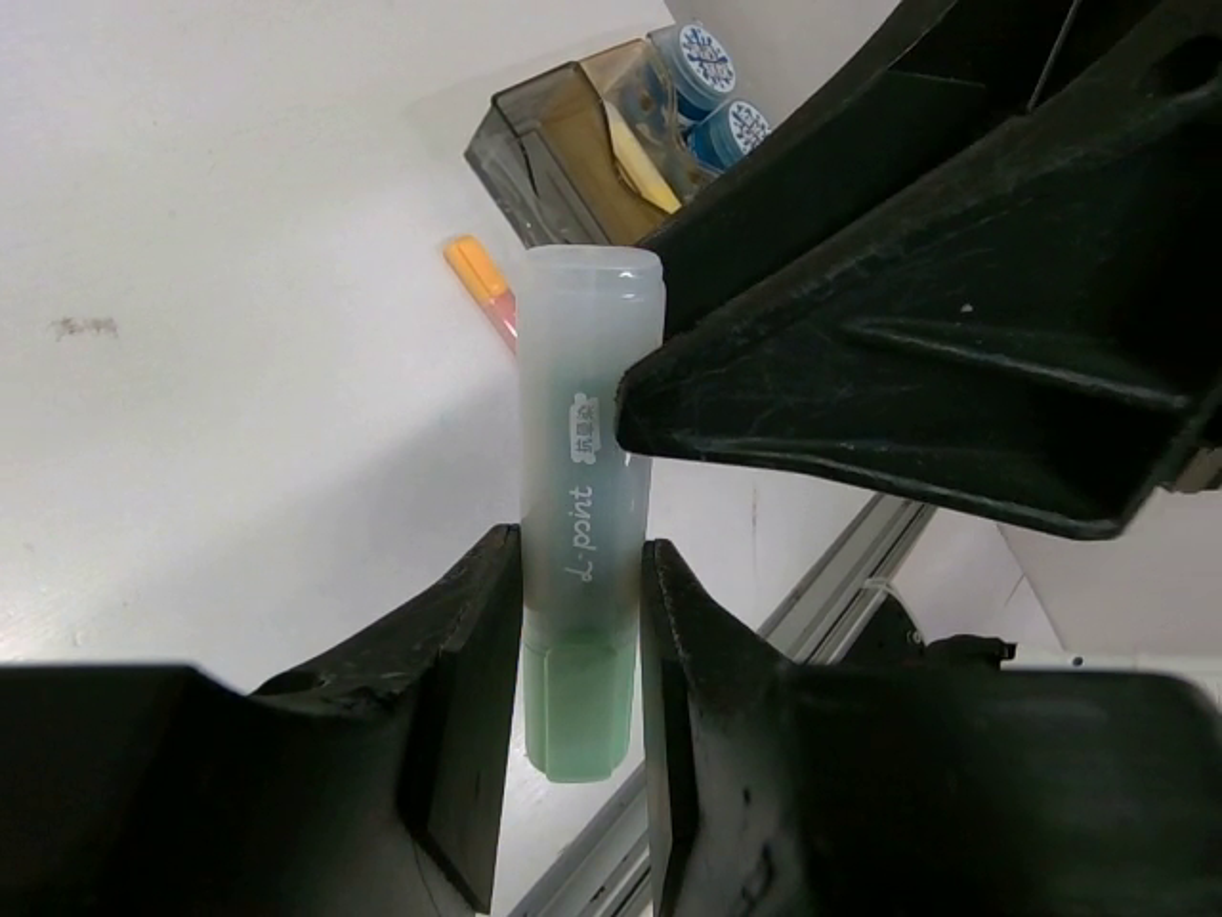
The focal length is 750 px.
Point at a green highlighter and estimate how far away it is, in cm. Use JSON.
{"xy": [589, 421], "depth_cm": 12.5}
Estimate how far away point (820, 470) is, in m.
0.116
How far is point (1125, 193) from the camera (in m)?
0.091
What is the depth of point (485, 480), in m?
0.471
